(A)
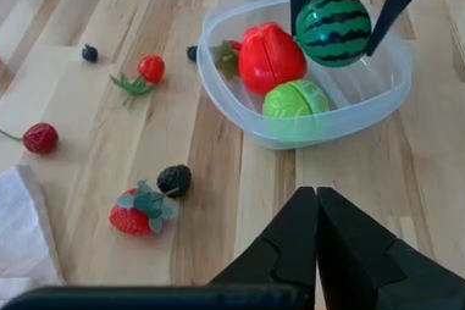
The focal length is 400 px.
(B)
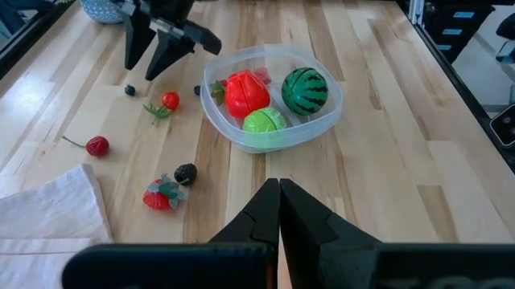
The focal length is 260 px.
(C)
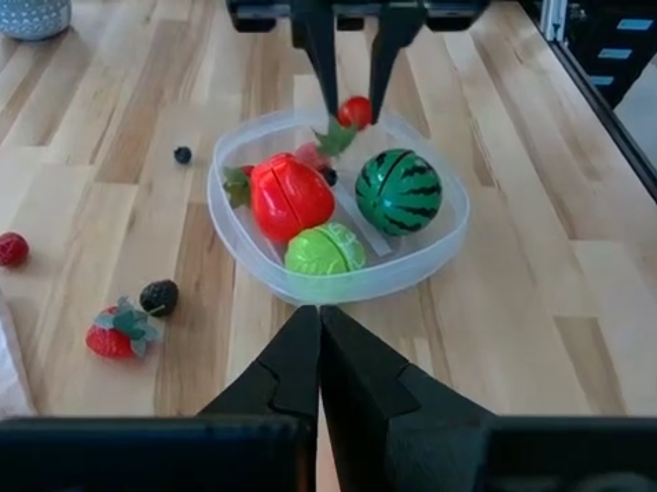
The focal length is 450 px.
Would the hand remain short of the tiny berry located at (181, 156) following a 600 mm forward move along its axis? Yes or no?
No
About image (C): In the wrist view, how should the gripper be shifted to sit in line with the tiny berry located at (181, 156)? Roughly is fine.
104 mm to the left, 1 mm up
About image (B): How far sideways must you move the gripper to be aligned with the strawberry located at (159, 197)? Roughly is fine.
116 mm to the left
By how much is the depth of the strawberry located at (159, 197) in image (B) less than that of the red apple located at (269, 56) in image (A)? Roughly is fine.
50 mm
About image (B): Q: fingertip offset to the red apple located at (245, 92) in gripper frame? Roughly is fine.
28 mm to the left, 8 mm up, 235 mm forward
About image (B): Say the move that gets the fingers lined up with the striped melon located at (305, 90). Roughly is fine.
45 mm to the right, 12 mm up
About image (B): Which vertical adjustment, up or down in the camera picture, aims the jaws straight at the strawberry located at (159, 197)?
Down
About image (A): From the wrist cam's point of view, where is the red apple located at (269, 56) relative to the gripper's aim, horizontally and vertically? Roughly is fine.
25 mm to the left, 8 mm up
